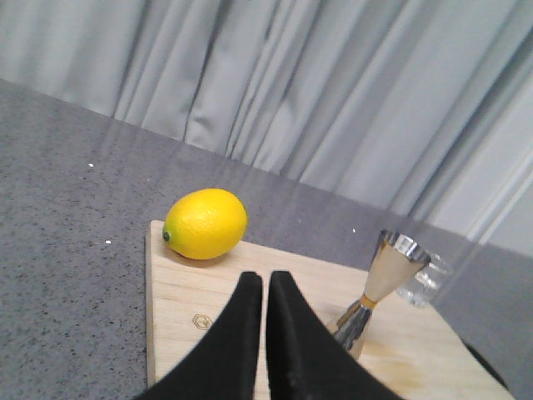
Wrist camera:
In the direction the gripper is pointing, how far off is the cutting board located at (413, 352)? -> about 24.2 centimeters
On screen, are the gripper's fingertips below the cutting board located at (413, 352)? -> no
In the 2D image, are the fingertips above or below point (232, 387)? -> above
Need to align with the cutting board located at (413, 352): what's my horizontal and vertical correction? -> 15.6 centimeters to the right / 24.3 centimeters down
